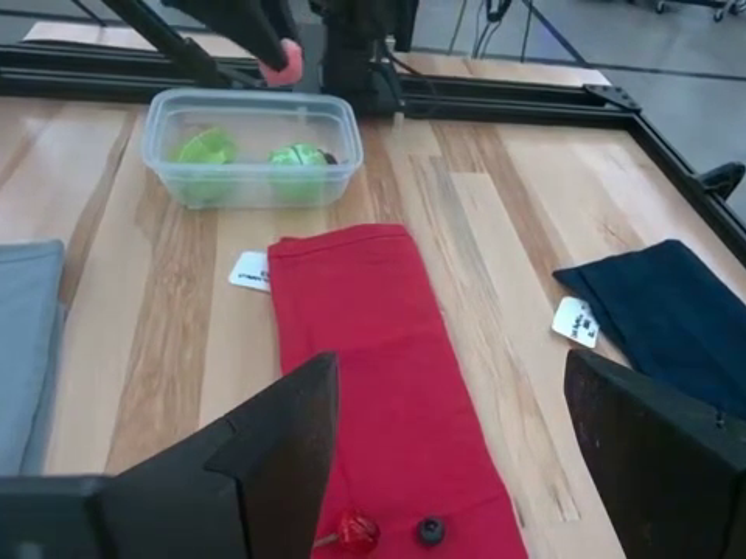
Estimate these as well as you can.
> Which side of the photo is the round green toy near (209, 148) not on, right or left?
right
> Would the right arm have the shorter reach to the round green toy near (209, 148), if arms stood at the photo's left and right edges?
no
